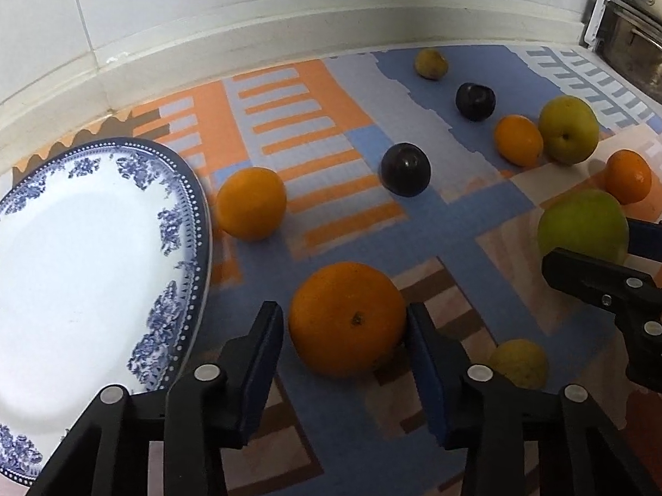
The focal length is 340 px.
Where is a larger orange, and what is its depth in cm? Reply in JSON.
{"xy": [347, 318], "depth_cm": 10.0}
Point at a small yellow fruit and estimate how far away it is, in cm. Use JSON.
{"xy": [519, 363], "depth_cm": 10.0}
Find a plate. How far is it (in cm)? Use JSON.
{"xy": [75, 270], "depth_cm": 13.6}
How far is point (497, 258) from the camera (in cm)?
15.3
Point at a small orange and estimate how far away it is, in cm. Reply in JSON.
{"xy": [252, 203], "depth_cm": 14.0}
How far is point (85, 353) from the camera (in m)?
0.110
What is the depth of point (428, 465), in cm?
9.6
